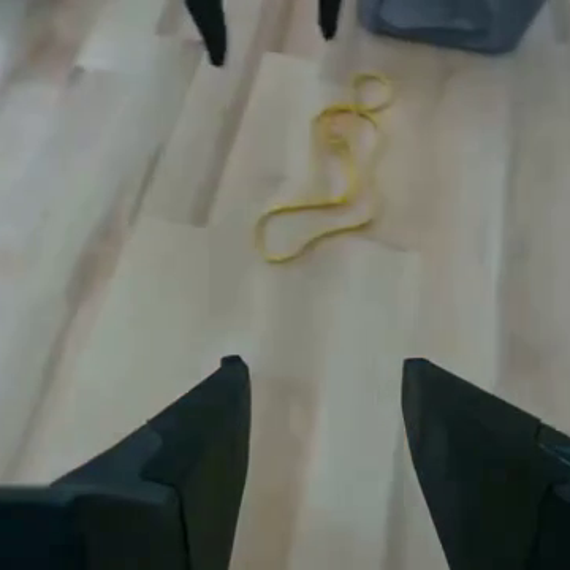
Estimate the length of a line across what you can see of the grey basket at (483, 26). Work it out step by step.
Real size ≈ 11.3 cm
Opposite edges: (364, 26), (528, 26)
Apparent size = 528 − 364 = 164 px
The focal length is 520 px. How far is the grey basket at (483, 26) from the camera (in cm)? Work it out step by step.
Depth = focal length × real size / apparent size = 520 × 11.3 / 164 = 35.8 cm
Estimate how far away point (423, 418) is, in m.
0.092
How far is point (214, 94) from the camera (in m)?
0.357
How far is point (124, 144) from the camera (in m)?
0.339
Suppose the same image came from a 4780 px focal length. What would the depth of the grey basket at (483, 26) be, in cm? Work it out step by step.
Depth = focal length × real size / apparent size = 4780 × 11.3 / 164 = 329.4 cm
